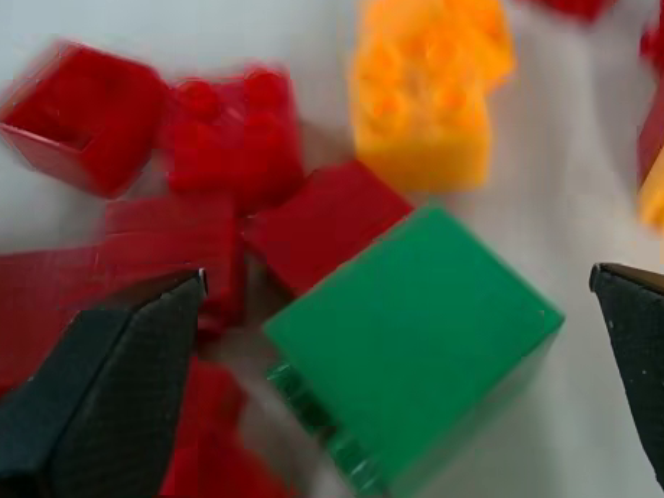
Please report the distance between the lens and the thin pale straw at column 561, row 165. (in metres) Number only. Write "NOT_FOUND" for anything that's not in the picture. NOT_FOUND
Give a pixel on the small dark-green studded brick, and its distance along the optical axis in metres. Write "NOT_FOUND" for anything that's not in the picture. column 412, row 347, 0.096 metres
